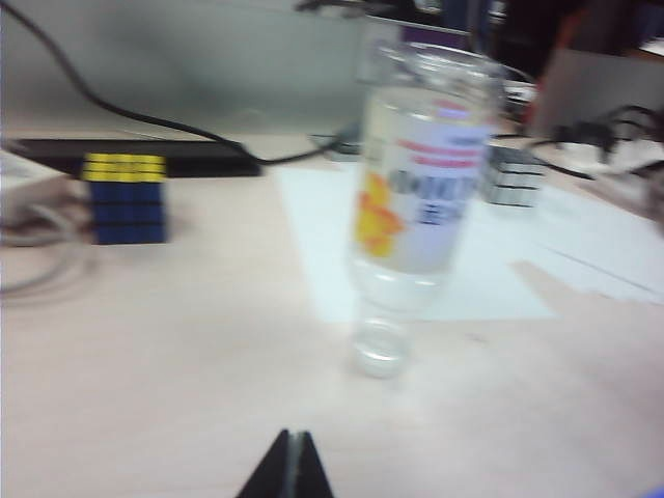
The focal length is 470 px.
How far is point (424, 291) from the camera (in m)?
0.27
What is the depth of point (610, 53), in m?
1.02
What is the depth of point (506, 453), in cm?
28.0
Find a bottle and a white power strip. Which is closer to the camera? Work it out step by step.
Bottle: at (430, 113), depth ≈ 21.7 cm
White power strip: at (28, 182), depth ≈ 37.4 cm
Compare the depths: 21.7 < 37.4
Answer: bottle
